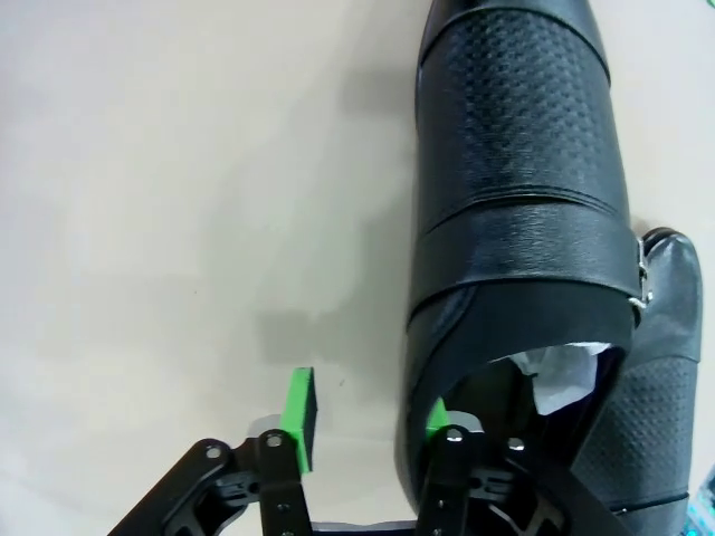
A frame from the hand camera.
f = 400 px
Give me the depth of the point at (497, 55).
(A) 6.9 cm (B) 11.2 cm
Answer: B
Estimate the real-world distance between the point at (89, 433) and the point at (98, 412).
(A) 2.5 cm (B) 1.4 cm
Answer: A
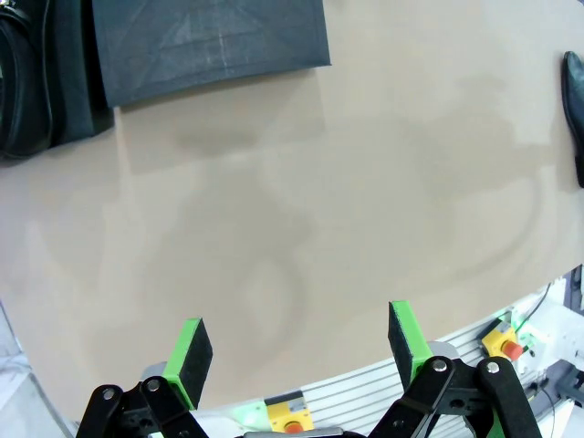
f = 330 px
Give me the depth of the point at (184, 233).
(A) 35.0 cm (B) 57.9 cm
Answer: A
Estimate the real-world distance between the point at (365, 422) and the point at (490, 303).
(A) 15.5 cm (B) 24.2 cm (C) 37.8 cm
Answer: C
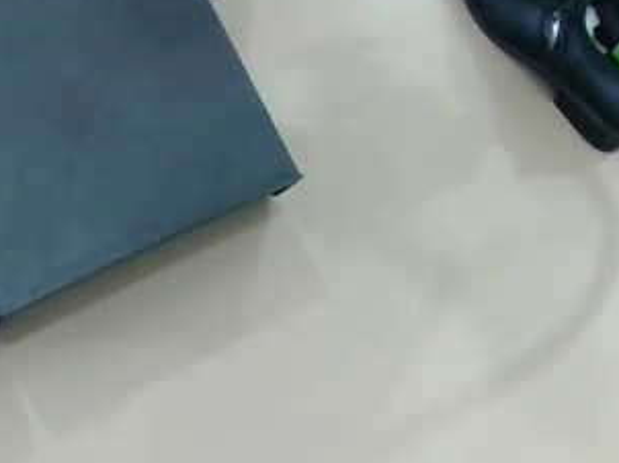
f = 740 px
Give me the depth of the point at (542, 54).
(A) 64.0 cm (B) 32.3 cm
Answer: A
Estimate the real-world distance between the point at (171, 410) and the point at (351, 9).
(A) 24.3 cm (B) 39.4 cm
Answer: B
